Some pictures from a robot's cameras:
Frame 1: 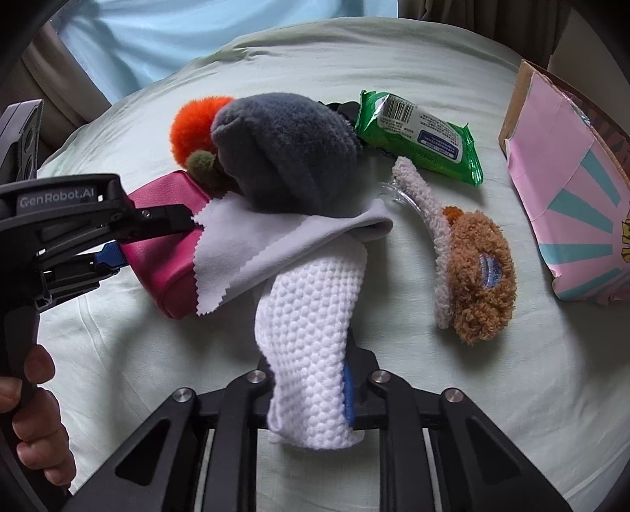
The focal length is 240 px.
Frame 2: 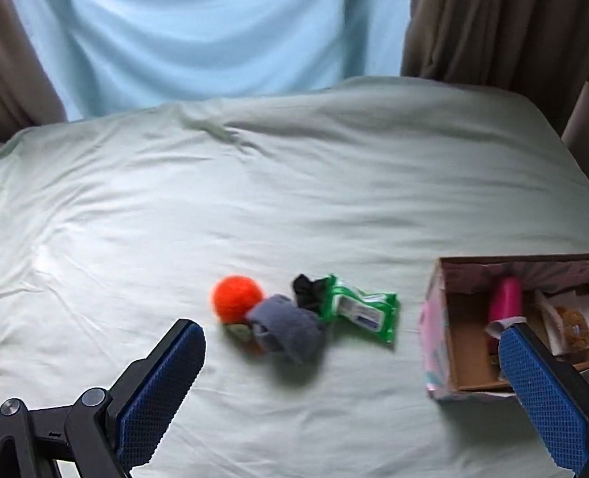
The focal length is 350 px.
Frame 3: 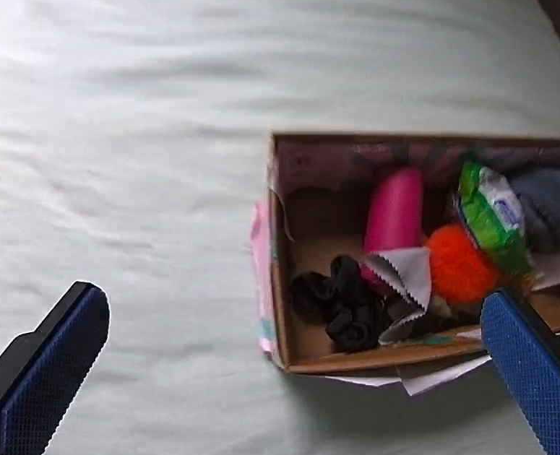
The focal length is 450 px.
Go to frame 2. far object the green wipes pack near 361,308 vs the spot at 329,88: The spot at 329,88
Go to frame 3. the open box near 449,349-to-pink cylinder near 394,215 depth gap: 0.057 metres
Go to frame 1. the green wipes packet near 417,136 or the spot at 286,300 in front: The spot at 286,300
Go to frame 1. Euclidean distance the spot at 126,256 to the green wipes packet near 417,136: 0.211 metres
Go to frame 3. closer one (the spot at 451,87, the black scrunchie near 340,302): The black scrunchie near 340,302
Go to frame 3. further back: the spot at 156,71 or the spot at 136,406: The spot at 156,71
